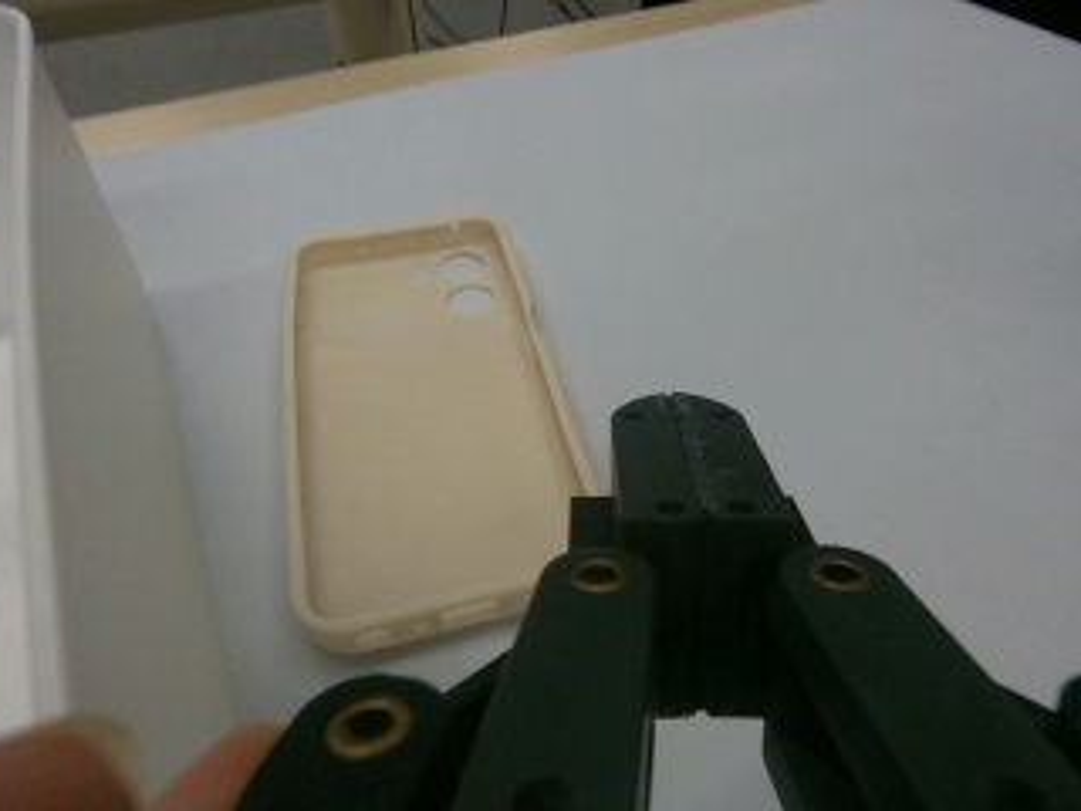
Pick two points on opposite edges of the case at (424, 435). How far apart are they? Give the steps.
Real size ≈ 9.3 cm
Edge pixels: (288, 455), (569, 414)
Size in the image = √((569 - 288)² + (455 - 414)²) = 284 px
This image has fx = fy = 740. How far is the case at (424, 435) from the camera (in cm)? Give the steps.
Distance = focal length × real size / size in the image = 740 × 9.3 / 284 = 24.2 cm
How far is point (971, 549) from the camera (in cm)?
21.9
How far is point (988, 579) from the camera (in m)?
0.211
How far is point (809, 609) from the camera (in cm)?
6.4
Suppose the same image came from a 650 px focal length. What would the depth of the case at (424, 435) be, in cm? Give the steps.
Distance = focal length × real size / size in the image = 650 × 9.3 / 284 = 21.3 cm
